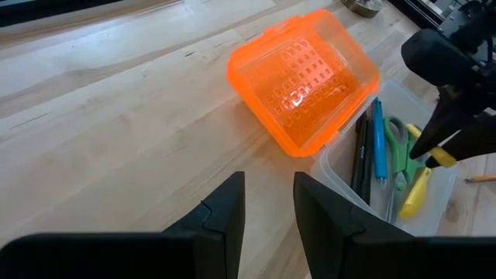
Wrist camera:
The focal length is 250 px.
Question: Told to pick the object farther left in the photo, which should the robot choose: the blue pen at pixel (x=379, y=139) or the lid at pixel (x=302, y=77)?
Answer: the lid

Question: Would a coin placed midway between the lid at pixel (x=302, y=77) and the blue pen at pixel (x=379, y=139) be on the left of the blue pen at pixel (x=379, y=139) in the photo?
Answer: yes

